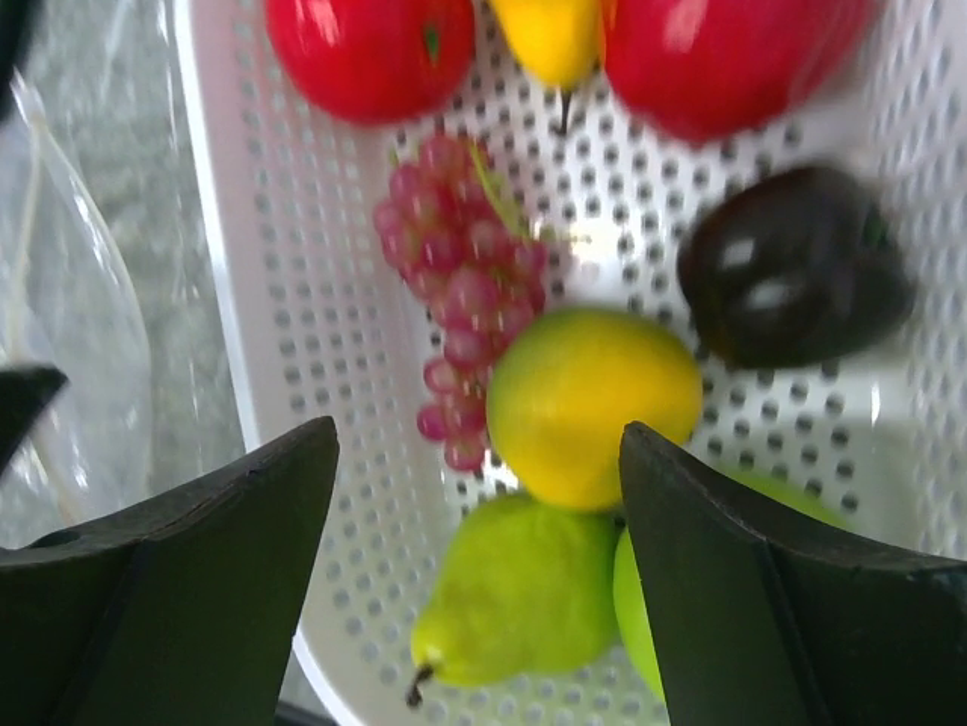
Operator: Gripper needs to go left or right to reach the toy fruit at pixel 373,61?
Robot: Left
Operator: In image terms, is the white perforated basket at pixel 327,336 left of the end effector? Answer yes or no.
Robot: Yes
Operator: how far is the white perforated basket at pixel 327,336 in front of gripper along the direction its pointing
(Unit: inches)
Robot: Approx. 3.5 inches
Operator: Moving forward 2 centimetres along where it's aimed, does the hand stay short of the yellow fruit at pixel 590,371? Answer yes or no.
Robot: Yes
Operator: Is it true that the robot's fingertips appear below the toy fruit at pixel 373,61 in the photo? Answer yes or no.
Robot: Yes
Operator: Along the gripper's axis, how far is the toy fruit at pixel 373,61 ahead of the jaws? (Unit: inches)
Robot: Approx. 5.4 inches
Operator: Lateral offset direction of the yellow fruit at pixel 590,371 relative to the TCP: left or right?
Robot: Right
